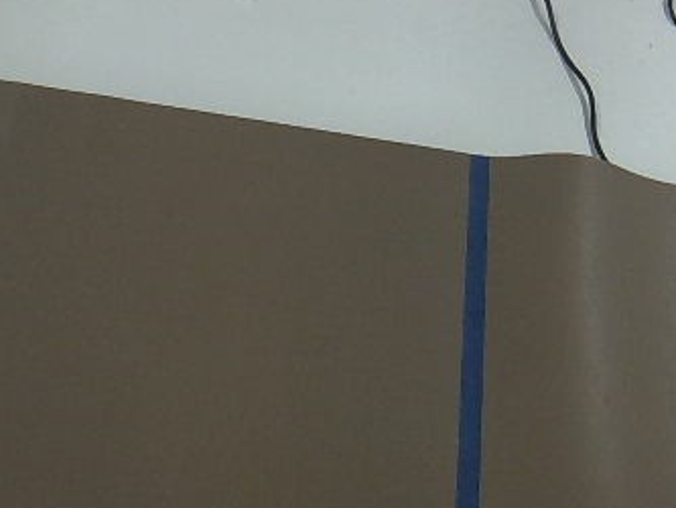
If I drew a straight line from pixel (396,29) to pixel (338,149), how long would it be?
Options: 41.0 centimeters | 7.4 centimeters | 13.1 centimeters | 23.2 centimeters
23.2 centimeters
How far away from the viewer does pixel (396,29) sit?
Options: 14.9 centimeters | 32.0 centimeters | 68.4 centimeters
68.4 centimeters
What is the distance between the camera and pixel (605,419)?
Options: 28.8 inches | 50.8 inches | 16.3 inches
16.3 inches
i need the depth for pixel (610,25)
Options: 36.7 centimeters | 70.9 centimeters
70.9 centimeters
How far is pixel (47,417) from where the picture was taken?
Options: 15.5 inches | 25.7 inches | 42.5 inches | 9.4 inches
15.5 inches
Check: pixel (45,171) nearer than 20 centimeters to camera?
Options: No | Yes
No
